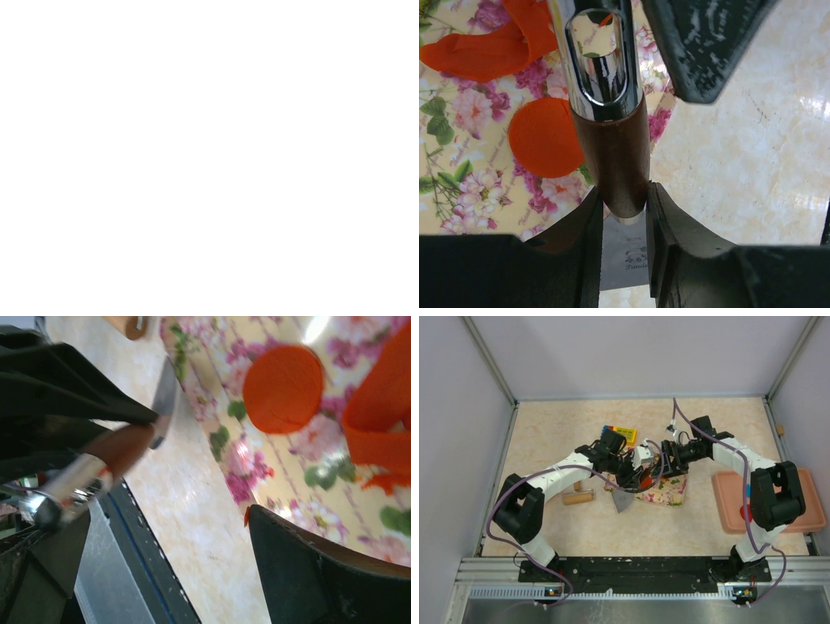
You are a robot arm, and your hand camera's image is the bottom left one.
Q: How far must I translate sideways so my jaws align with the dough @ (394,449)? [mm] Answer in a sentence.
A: Centering the tool tip on the dough @ (394,449) calls for a sideways translation of 120 mm right.
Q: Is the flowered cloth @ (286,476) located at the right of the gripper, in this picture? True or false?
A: true
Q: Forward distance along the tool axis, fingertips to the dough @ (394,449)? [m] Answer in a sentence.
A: Along where the gripper points, the separation between its tips and the dough @ (394,449) is 0.021 m.
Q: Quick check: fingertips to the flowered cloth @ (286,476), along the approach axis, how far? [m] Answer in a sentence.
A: Counting only the direction the gripper points, the flowered cloth @ (286,476) is ahead of the jaw tips by 0.055 m.
